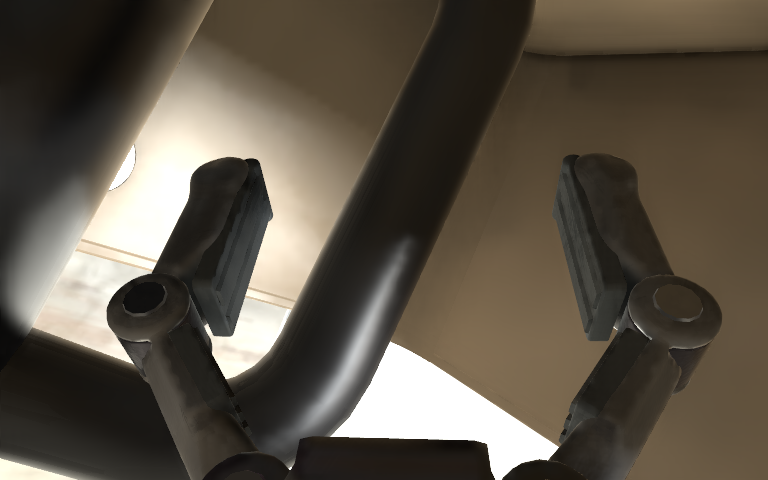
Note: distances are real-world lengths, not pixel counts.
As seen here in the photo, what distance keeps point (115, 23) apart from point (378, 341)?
7.9 cm

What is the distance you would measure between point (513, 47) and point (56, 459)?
123 millimetres

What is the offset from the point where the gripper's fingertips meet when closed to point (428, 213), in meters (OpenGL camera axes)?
(0.005, -0.003, -0.008)

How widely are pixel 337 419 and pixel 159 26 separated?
3.33 inches

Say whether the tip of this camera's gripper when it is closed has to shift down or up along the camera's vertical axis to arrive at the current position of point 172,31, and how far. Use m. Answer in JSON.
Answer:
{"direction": "up", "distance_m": 0.026}

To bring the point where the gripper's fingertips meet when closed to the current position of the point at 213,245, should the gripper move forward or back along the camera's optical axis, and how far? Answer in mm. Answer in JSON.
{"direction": "back", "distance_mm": 17}

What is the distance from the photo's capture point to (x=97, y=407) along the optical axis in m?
0.111

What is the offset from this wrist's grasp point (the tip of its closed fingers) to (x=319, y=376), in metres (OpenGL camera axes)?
(-0.019, -0.037, -0.005)

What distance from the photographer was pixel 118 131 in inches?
3.83

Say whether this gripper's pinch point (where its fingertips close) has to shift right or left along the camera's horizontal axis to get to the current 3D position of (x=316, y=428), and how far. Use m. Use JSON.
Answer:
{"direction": "left", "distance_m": 0.019}

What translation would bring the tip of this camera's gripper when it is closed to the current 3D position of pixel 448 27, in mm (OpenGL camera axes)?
(9, 38, -9)

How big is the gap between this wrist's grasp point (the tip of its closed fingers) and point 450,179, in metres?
0.014

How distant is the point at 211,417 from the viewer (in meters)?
0.081

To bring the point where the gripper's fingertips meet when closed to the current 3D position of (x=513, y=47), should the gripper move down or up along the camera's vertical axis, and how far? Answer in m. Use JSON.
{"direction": "up", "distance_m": 0.034}

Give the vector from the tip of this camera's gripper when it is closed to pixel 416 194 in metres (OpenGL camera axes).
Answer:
(0.002, 0.001, -0.006)

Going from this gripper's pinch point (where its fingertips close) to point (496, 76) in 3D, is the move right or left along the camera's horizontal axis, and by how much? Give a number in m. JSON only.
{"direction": "right", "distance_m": 0.020}

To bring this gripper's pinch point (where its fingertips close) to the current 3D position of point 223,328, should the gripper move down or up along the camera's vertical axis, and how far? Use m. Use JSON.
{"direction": "down", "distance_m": 0.024}

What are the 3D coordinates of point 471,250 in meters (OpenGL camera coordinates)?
(0.047, -0.006, -0.317)

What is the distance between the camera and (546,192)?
0.290m

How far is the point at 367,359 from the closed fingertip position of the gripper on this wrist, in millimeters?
37
